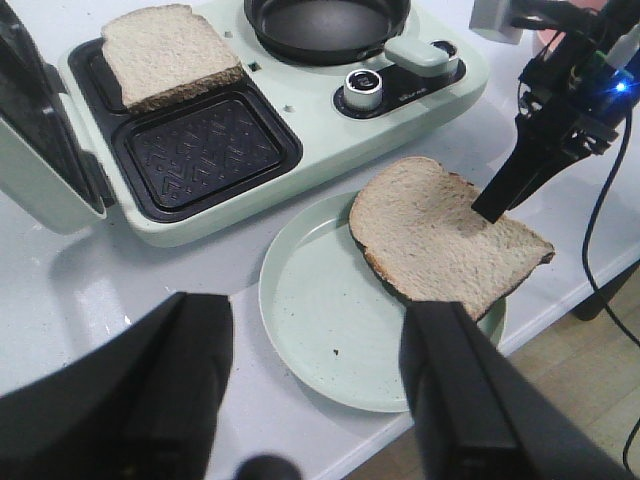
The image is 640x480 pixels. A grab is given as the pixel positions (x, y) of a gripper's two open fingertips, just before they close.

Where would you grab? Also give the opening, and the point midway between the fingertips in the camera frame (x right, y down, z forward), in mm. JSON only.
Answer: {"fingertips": [[268, 360], [301, 336]], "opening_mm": 29, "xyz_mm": [-26, 95, 359]}

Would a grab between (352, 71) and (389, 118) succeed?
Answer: Yes

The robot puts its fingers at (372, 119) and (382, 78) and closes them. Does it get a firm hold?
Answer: No

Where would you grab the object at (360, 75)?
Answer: [[341, 74], [381, 121]]

